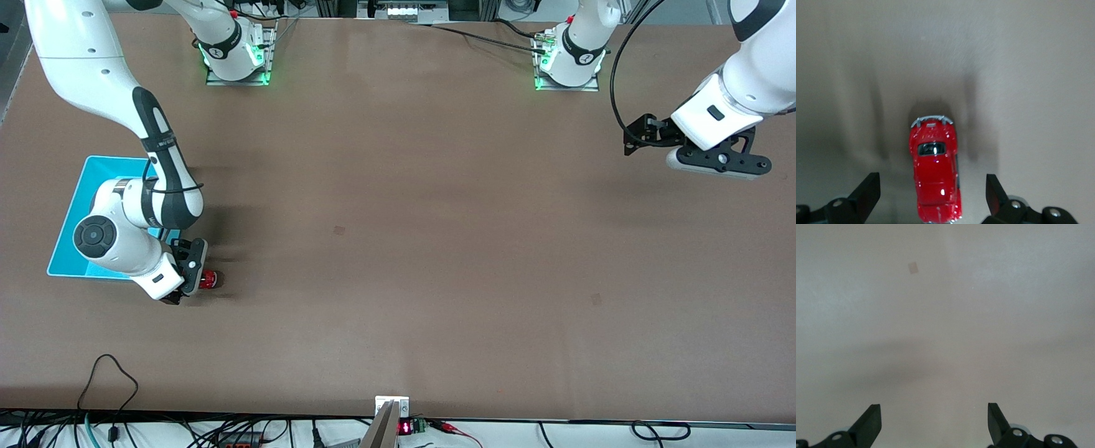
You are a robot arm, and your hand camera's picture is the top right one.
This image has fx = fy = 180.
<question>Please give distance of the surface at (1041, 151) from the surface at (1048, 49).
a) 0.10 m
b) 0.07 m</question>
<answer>a)</answer>
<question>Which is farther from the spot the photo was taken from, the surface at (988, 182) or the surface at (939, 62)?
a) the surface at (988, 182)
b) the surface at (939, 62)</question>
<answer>b)</answer>
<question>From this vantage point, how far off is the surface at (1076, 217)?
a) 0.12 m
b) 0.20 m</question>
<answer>b)</answer>
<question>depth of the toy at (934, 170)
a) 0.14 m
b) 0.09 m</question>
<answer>a)</answer>
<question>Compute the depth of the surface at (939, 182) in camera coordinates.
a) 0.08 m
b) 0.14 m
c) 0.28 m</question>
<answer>b)</answer>
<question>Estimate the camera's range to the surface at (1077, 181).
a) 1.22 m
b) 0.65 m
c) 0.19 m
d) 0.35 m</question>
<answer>c)</answer>
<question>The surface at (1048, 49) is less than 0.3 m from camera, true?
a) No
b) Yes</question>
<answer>b)</answer>
